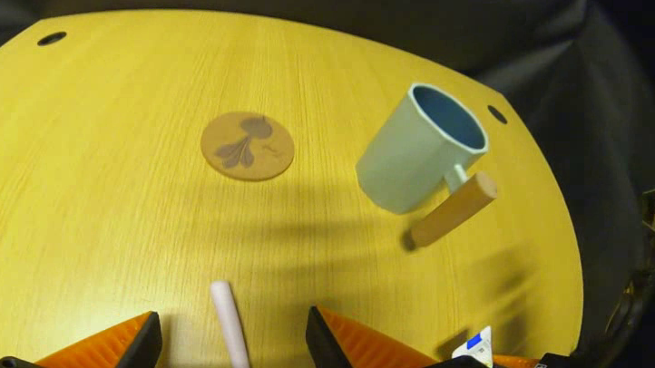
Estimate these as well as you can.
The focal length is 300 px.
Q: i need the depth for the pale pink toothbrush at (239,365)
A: The pale pink toothbrush at (239,365) sits about 140 mm away.
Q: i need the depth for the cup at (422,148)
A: The cup at (422,148) sits about 202 mm away.
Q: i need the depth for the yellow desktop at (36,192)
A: The yellow desktop at (36,192) sits about 146 mm away.
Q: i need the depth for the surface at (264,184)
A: The surface at (264,184) sits about 242 mm away.
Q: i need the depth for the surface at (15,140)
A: The surface at (15,140) sits about 158 mm away.
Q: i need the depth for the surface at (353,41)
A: The surface at (353,41) sits about 503 mm away.
